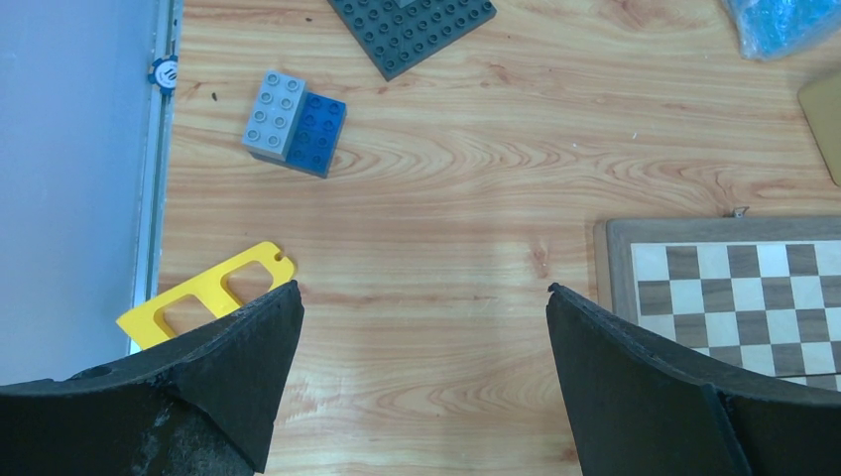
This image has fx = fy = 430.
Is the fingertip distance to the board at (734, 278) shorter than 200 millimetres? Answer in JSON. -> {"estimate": false}
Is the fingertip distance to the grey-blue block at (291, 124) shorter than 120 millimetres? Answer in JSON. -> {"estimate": false}
